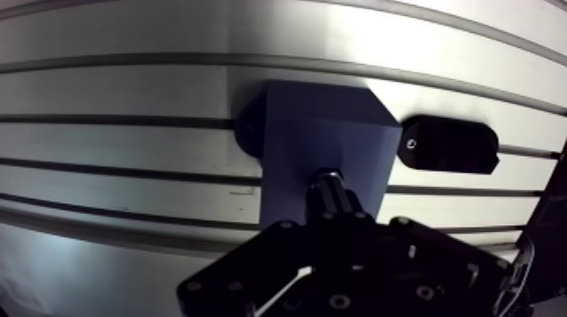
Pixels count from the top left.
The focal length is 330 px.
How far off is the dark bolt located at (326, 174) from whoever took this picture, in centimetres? Close to 17.7cm.
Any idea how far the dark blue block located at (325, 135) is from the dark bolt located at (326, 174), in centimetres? Roughly 2.3cm.
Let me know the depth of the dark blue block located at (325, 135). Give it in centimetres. 16.9cm, roughly.
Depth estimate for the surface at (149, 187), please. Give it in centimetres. 27.2cm from the camera.
